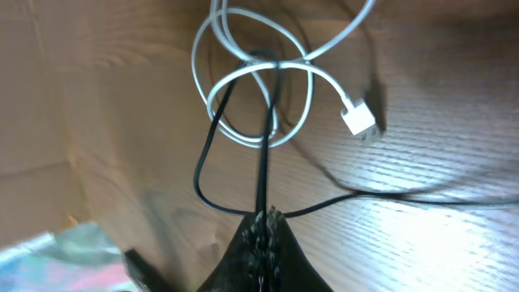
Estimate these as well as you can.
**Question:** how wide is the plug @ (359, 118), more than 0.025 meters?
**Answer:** No

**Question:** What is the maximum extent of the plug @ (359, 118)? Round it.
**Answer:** 2 centimeters

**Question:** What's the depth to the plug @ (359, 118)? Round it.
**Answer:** 15 centimeters

